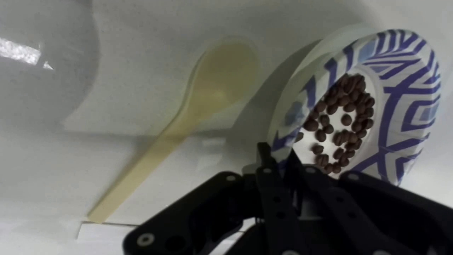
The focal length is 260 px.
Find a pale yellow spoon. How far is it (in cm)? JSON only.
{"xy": [225, 73], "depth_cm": 16.6}
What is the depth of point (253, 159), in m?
0.207
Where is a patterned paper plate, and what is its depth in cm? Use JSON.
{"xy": [394, 76], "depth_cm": 18.6}
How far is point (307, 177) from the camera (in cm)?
12.2
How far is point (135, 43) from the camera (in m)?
0.141
